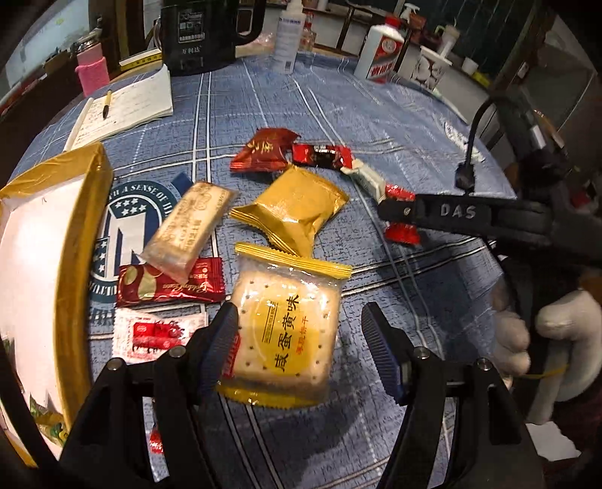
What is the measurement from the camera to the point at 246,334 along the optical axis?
123 mm

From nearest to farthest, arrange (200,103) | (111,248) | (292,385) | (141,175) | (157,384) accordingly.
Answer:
(157,384)
(292,385)
(111,248)
(141,175)
(200,103)

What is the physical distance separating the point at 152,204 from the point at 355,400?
222 mm

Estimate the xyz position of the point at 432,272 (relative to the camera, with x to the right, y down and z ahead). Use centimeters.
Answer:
(12.5, 2.3, 19.1)

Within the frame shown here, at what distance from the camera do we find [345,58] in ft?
1.258

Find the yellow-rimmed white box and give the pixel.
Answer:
(81, 225)

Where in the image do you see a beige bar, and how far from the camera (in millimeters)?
[189,225], 151 millimeters

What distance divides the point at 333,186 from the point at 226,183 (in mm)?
94

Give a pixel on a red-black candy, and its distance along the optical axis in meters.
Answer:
(321,155), 0.218 meters

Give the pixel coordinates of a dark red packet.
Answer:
(263,150)

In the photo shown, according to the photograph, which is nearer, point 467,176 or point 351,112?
point 467,176

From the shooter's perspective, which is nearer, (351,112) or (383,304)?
(383,304)

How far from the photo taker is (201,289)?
142mm

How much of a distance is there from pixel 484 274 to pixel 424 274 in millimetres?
104

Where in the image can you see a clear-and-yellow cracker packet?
(285, 330)

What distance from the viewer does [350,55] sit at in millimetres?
609

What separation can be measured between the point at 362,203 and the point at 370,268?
0.220 ft

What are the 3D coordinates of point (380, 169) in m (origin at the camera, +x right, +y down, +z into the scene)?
(0.093, -0.089, 0.241)

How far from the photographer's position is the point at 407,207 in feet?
0.513

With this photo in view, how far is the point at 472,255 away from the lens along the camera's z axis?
21.4cm

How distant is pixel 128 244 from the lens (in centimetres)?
14.9

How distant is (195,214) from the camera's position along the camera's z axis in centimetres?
15.7

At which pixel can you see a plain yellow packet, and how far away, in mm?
(291,208), 159 mm
